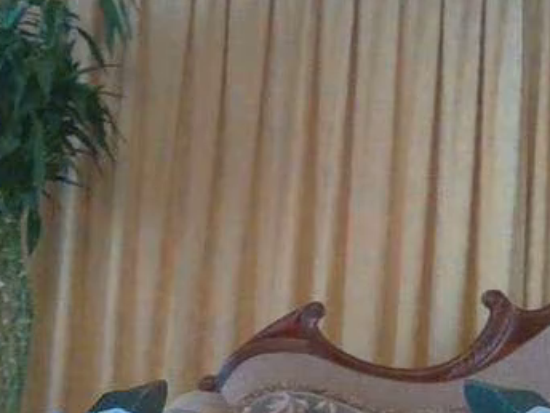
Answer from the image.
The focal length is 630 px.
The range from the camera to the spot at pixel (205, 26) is 2.64 m.
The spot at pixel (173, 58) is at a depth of 2.64 m.
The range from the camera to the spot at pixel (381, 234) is 2.49 m.
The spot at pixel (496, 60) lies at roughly 2.50 m from the camera.
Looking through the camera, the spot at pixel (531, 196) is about 2.46 m away.
